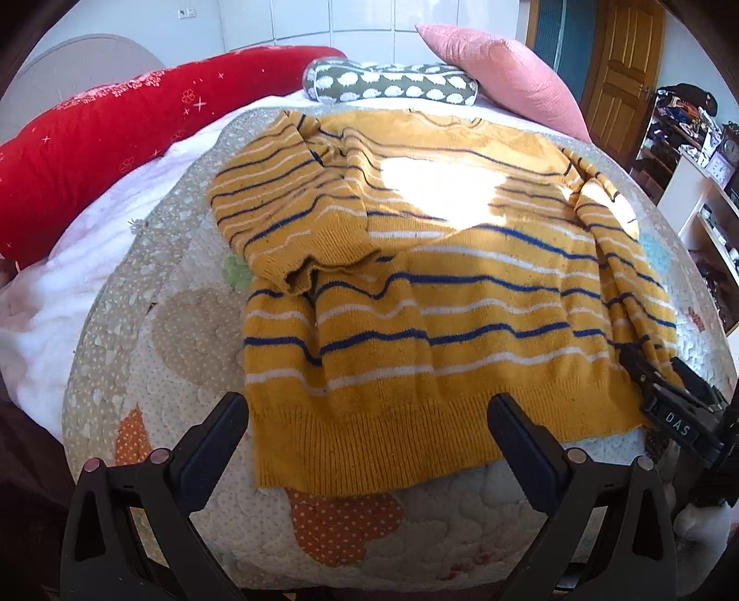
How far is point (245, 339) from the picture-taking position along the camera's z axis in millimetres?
152

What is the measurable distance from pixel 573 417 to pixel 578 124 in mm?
747

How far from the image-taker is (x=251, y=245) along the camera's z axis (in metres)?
0.197

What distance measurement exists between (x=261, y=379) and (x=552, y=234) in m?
0.240

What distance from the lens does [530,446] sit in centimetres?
6.9

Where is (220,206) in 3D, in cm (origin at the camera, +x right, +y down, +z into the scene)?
(-15.4, -11.0, 25.6)

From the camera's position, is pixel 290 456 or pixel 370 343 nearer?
pixel 290 456

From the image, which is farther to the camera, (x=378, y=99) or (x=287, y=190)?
(x=378, y=99)

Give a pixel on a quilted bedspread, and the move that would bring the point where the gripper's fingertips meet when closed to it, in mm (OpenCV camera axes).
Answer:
[194,333], offset (-119, -20, 40)

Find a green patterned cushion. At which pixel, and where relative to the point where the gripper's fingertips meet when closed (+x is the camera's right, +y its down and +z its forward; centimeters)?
(393, 86), offset (5.7, -52.9, 34.7)

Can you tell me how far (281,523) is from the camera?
0.115 meters

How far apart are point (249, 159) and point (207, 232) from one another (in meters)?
0.111

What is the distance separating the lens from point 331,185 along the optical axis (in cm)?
22.2

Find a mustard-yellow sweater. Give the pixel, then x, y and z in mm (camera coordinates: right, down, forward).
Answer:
(444, 296), at (47, -9, 170)

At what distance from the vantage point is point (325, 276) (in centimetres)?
16.8

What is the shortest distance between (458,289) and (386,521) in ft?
0.464

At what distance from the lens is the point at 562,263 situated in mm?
197

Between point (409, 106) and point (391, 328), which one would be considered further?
point (409, 106)

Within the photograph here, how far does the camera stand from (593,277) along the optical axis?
7.35 inches

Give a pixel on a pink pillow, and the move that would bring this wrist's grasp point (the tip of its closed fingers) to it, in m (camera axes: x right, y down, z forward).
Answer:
(508,88), offset (0.301, -0.510, 0.278)

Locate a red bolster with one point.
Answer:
(116, 144)

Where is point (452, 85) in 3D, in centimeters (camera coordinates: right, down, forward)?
(19.7, -52.2, 48.0)
